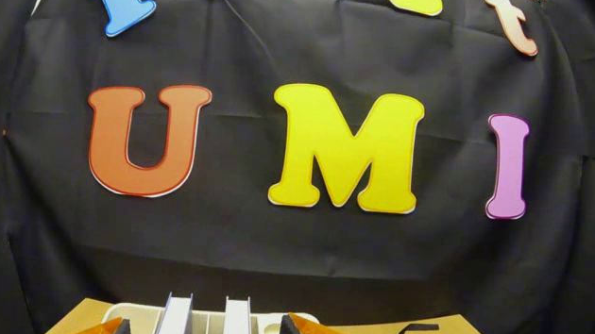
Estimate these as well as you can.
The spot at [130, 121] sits fifty-eight centimetres from the camera.
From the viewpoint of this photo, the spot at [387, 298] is sixty-seven centimetres away.
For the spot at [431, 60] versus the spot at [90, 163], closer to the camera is the spot at [90, 163].
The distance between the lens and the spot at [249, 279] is sixty-one centimetres.
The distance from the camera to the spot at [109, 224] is fifty-seven centimetres.
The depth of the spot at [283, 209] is sixty-two centimetres.
